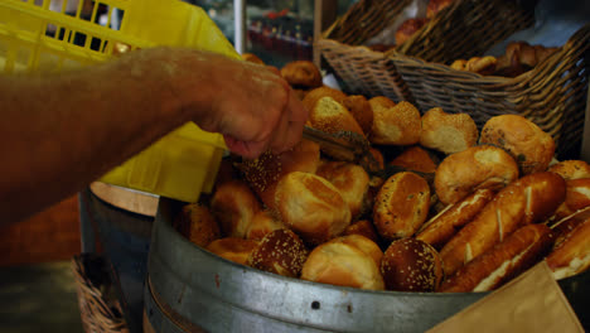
Please verify whether the lens is less than 1 m from point (164,163).
Answer:
yes
does the camera sit more than 1 m from point (170,275)
Answer:
no
Can you estimate how far the crusty bread roll seen at (504,217) is from point (160,95) (m)? No need to be exact.
Answer:
approx. 0.40 m
Farther one, point (419,210) or point (160,95)?
Answer:
point (419,210)
Could you check if the crusty bread roll seen at (504,217) is closer to the camera than 0.9 m?
Answer:
yes
Distance of point (164,163) relative to point (170,275) (m)? No need to be exact.
Answer:
approx. 0.18 m
